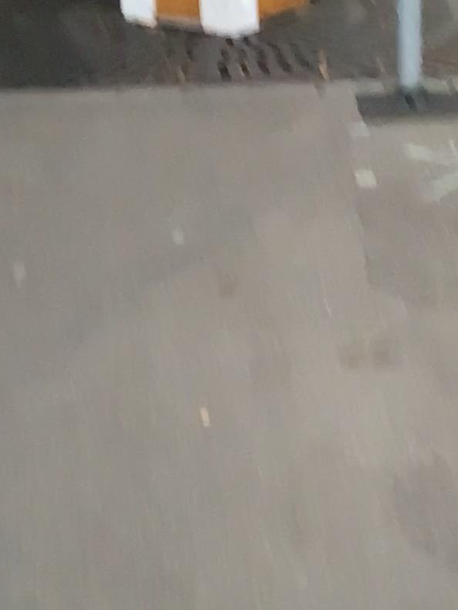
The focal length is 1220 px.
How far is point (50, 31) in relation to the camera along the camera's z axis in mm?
4746

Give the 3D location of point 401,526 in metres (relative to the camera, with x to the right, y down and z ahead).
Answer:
(0.26, 0.33, 1.90)

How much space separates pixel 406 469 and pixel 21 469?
0.63 metres

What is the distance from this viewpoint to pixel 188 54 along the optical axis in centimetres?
440

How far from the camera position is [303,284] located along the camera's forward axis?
2.64 metres

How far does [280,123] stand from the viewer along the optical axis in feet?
11.9

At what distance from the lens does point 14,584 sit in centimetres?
184

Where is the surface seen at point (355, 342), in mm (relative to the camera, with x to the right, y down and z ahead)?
(246, 72, 2404)

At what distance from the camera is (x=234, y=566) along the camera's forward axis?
6.03 feet

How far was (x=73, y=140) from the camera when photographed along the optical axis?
357 centimetres

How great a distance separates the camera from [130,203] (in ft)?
10.2

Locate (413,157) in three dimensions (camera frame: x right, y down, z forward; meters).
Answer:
(0.50, -0.40, 3.31)

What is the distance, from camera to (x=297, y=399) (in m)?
2.23
